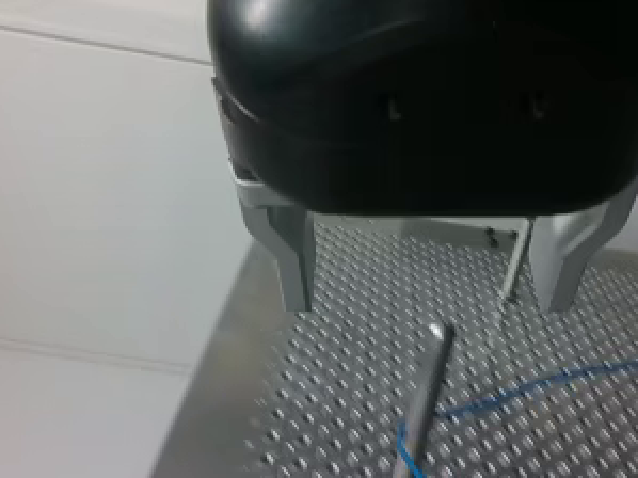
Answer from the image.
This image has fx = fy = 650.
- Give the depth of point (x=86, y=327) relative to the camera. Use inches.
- ~57.9 inches
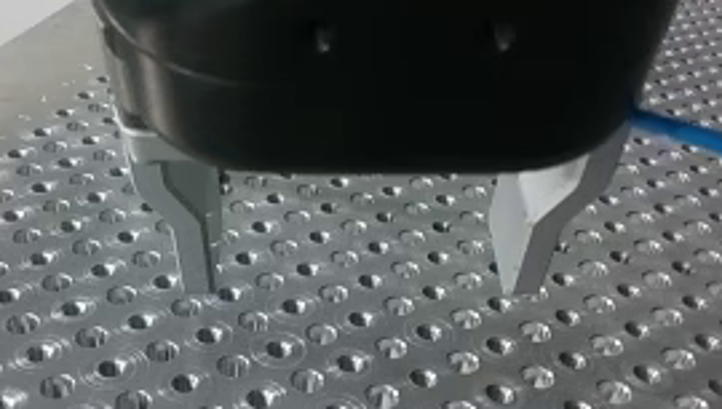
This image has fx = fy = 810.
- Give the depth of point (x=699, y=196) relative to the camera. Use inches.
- ~12.9 inches
